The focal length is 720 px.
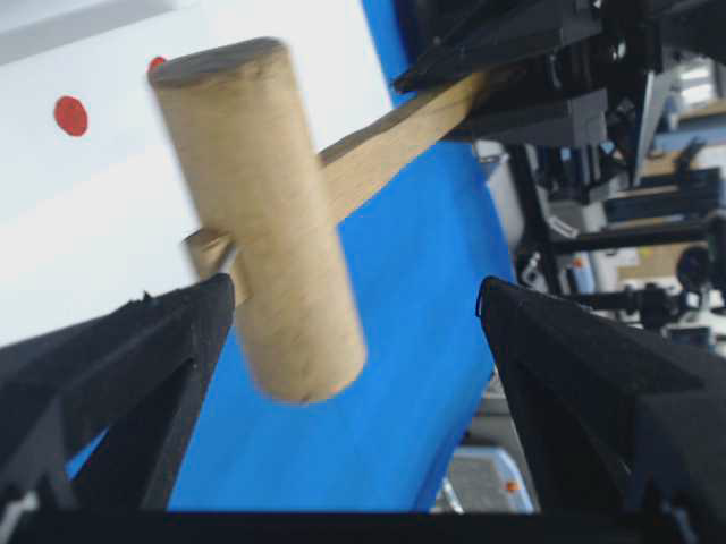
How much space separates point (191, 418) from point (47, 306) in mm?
210

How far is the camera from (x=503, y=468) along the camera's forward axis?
1416mm

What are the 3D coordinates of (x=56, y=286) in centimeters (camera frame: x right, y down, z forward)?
(-13.4, 0.8, 33.0)

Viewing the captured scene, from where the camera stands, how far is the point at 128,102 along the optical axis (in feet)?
1.171

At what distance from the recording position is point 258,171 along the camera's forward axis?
17.9 cm

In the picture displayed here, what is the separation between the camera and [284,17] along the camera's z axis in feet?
1.628

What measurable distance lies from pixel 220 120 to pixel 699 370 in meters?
0.119

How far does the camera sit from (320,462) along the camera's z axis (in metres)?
0.499

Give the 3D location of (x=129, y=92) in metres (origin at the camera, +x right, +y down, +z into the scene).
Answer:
(-0.109, -0.087, 0.357)

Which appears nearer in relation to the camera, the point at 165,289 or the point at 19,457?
the point at 19,457

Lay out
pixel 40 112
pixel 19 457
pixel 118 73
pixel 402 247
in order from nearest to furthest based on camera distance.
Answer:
pixel 19 457 → pixel 40 112 → pixel 118 73 → pixel 402 247

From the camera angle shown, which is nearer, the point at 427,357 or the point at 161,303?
the point at 161,303

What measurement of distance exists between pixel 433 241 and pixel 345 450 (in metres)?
0.232

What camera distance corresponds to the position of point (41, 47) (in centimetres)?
33.1

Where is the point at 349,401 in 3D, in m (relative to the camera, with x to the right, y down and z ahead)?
(0.000, 0.099, 0.536)

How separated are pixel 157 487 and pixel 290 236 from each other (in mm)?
79

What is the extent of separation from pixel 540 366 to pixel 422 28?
572 millimetres

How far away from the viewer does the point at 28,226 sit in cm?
31.9

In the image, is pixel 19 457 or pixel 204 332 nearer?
pixel 19 457

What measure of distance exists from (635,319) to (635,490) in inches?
32.11

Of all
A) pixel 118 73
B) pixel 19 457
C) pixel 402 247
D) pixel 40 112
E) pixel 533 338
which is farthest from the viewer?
pixel 402 247

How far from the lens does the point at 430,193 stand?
675 mm

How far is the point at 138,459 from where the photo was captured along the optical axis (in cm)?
12.9
